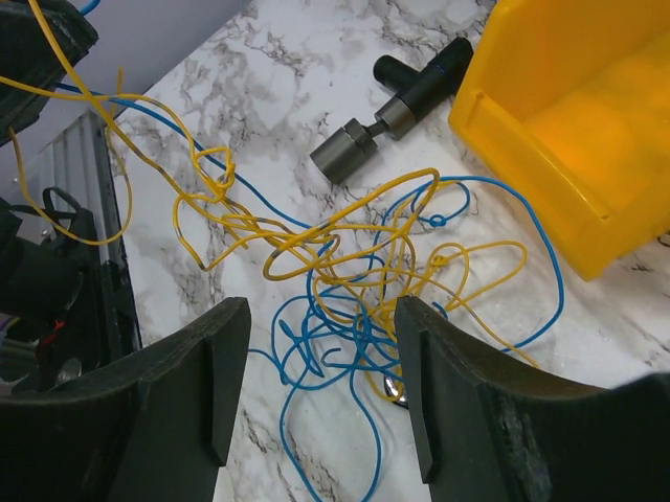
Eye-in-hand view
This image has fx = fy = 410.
Seen from the camera, the yellow bin located at 566,115 lies at a depth of 236 mm.
In the real scene, the yellow bin located at 566,115 and point 94,294 are separated by 386 mm, point to point.
The distance between the lens and point 94,294 is 359 mm.
The extra depth of point 456,87 over point 653,419 is 243 mm.
From point 128,195 to point 653,419 it is 455 mm.
